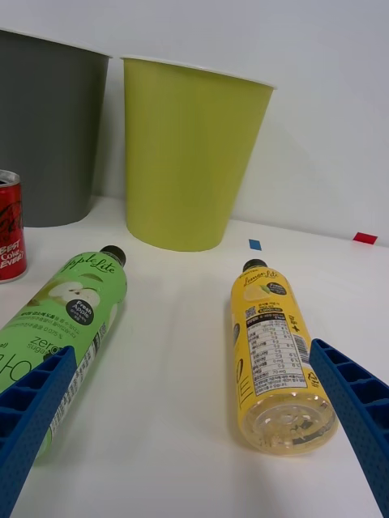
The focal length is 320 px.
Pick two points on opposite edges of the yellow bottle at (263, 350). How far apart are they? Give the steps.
True span: about 16.2 cm
Edge pixels: (239, 275), (298, 454)
Span in the image = sqrt((298 - 239)^2 + (454 - 275)^2) = 188 px
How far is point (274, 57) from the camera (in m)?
0.478
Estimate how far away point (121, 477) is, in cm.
18.8
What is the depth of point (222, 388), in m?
0.258
